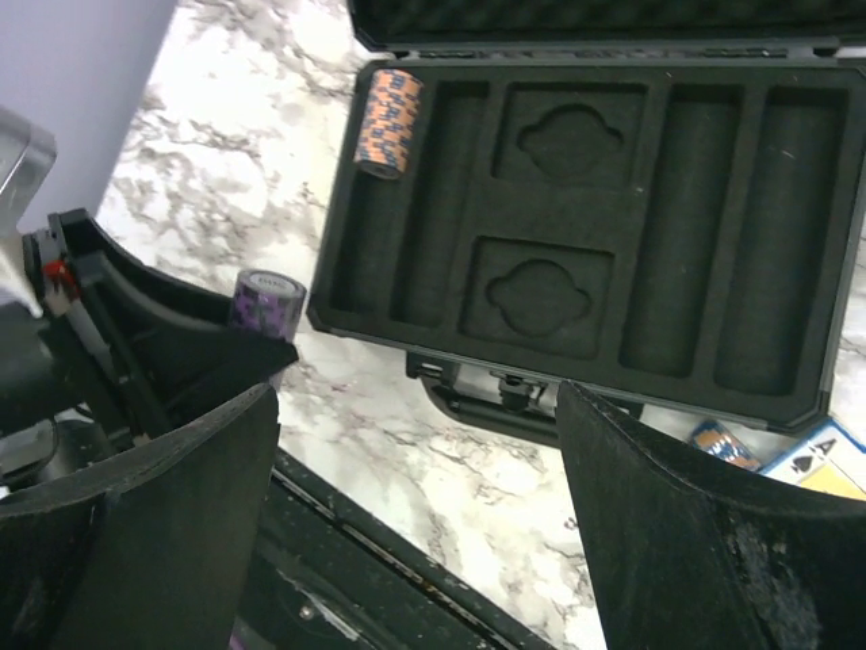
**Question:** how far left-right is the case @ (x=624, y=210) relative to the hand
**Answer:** Right: 120 millimeters

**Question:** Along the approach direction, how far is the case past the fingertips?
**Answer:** 180 millimeters

